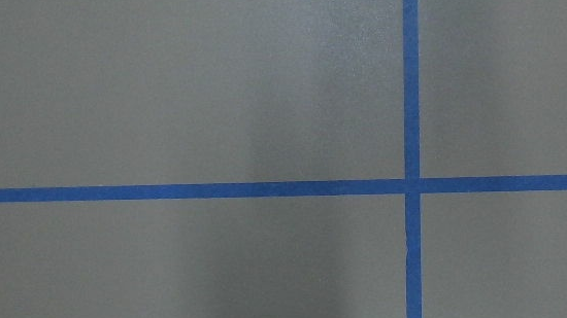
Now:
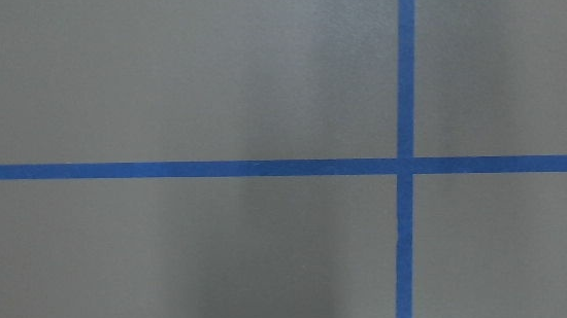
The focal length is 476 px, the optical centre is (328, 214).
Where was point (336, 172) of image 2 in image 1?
[349, 193]
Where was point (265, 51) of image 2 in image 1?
[281, 83]
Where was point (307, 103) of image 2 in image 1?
[321, 129]
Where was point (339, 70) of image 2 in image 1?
[350, 99]
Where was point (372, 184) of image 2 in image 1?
[382, 203]
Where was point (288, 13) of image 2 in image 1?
[301, 47]
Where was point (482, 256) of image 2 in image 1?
[486, 269]
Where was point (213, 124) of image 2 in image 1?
[234, 150]
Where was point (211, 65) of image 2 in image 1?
[231, 96]
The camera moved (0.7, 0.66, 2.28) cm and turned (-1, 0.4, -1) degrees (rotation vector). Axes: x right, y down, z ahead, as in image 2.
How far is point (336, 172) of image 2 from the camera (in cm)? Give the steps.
Match in image 1: (349, 193)
Lens distortion: small
With the camera's turn undone = (349, 193) rotated by (1, -0.4, 1) degrees = (346, 185)
Parallax in y = 185 - 172 = 13 px
Pixels from centre = 185 - 214 = -29 px
Depth = (focal length * move down - pixels from centre * move ahead) / parallax = (476 * 0.66 - (-29) * 2.28) / 13 = (314.16 - (-66.12)) / 13 = 380.28 / 13 = 29.3 cm
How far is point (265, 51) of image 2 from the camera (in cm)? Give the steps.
Match in image 1: (281, 83)
Lens distortion: small
With the camera's turn undone = (281, 83) rotated by (1, -0.4, 1) degrees = (280, 73)
Parallax in y = 73 - 51 = 22 px
Pixels from centre = 73 - 214 = -141 px
Depth = (focal length * move down - pixels from centre * move ahead) / parallax = (476 * 0.66 - (-141) * 2.28) / 22 = (314.16 - (-321.48)) / 22 = 635.64 / 22 = 28.9 cm
